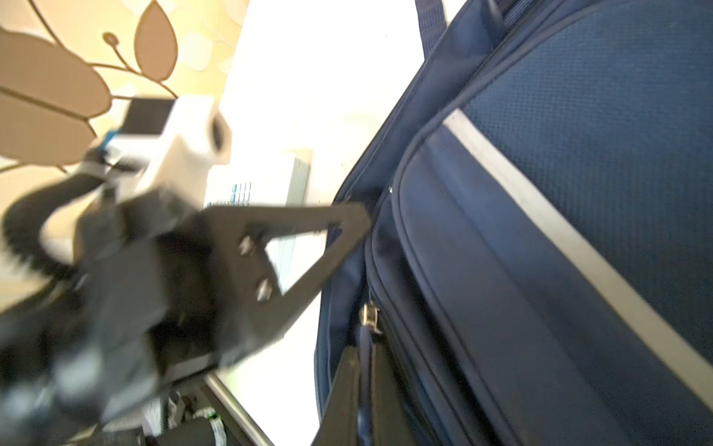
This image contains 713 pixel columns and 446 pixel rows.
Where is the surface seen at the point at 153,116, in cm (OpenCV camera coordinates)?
(-12.3, -5.6, 14.7)

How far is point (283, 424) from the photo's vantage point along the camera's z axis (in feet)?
0.84

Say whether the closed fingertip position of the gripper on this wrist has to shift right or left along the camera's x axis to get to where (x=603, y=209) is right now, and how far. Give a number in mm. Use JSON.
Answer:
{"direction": "right", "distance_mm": 81}

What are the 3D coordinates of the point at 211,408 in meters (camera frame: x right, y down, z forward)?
(-0.183, 0.216, 0.302)

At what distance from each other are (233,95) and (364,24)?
0.25 m

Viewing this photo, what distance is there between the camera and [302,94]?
324 mm

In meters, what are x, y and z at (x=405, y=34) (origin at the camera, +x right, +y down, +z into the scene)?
(0.044, -0.175, 0.256)

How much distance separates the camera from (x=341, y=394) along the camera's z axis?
0.07 meters

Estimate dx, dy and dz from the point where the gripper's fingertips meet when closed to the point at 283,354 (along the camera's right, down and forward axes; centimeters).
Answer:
(-8.5, 8.9, 17.6)

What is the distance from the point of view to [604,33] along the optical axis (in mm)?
94

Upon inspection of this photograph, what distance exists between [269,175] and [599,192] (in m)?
0.30

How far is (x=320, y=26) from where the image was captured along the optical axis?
0.33 metres

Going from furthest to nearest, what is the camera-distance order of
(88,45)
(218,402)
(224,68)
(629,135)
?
(224,68) → (88,45) → (218,402) → (629,135)

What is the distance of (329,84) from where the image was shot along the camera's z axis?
30.2 centimetres

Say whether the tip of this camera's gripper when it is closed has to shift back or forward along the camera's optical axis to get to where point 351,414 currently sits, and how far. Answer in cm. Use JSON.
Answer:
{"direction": "back", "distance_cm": 3.1}

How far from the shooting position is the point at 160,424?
12.31 inches

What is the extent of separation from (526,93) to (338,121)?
21.3 cm

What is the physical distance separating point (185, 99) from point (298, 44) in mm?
250

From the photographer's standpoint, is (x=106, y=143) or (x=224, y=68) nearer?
(x=106, y=143)

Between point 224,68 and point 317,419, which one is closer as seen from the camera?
point 317,419

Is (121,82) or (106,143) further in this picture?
(121,82)

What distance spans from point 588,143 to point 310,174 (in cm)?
24.8

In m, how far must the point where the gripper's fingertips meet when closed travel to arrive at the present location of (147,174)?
0.14

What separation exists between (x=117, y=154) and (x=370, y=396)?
0.17 metres

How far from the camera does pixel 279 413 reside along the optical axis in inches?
10.32

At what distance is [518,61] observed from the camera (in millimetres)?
105

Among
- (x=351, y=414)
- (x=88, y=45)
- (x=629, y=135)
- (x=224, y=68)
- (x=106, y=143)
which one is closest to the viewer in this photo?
(x=351, y=414)
